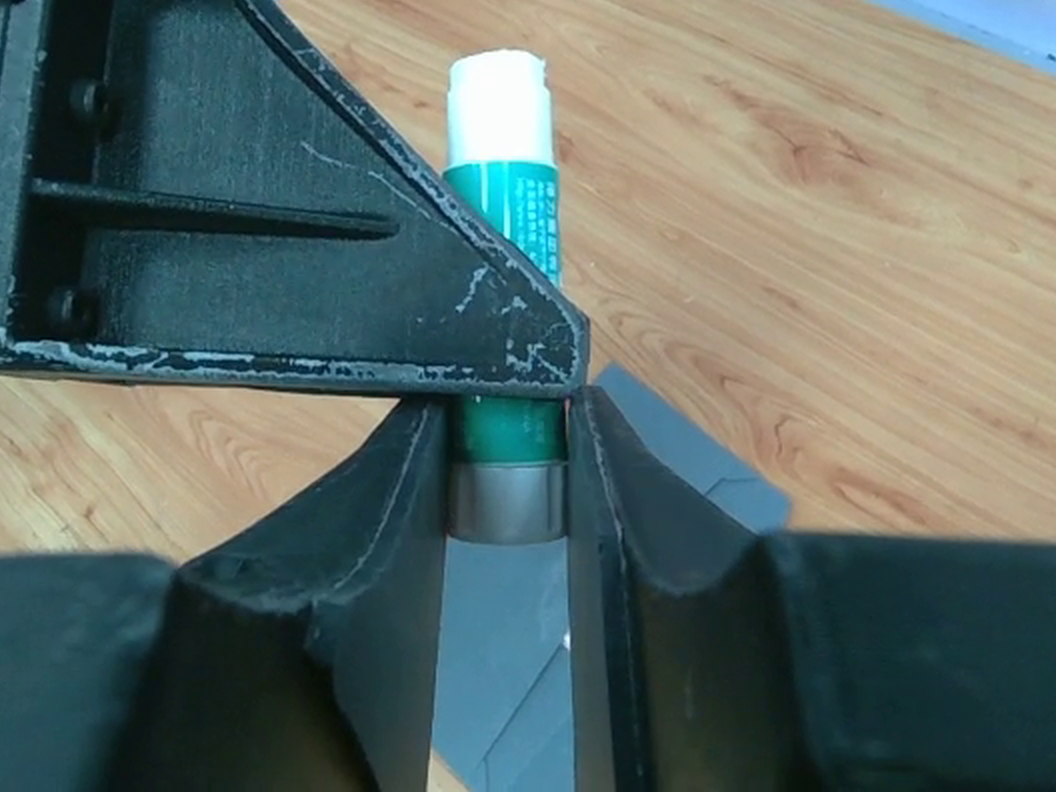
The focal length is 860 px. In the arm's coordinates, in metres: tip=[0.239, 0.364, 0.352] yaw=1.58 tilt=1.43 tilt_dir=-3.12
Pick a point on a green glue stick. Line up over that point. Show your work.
Green glue stick: pixel (503, 171)
Spot straight below the gripper: (469, 410)
Error right in the picture ~ 0.009 m
Error up in the picture ~ 0.028 m
Picture right, in the arm's axes = (cos(yaw), sin(yaw)) = (cos(1.58), sin(1.58)) = (-0.009, 1.000)
Picture up, in the arm's axes = (-sin(yaw), cos(yaw)) = (-1.000, -0.009)
Move = error right * picture right + error up * picture up = 0.009 * (-0.009, 1.000) + 0.028 * (-1.000, -0.009) = (-0.028, 0.009) m
Goal = tip + move = (0.239, 0.364) + (-0.028, 0.009) = (0.211, 0.373) m
Distance to move = sqrt((-0.028)**2 + 0.009**2) = 0.029 m
Lined up to begin with (within 0.02 m)? 0.029 >= 0.02, so no
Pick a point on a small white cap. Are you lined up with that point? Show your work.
Small white cap: pixel (497, 81)
Spot straight below the gripper: (469, 410)
Error right in the picture ~ 0.008 m
Error up in the picture ~ 0.043 m
Picture right, in the arm's axes = (cos(yaw), sin(yaw)) = (cos(1.58), sin(1.58)) = (-0.009, 1.000)
Picture up, in the arm's axes = (-sin(yaw), cos(yaw)) = (-1.000, -0.009)
Move = error right * picture right + error up * picture up = 0.008 * (-0.009, 1.000) + 0.043 * (-1.000, -0.009) = (-0.043, 0.008) m
Goal = tip + move = (0.239, 0.364) + (-0.043, 0.008) = (0.196, 0.372) m
Distance to move = sqrt((-0.043)**2 + 0.008**2) = 0.044 m
Lined up (within 0.02 m)? 0.044 >= 0.02, so no
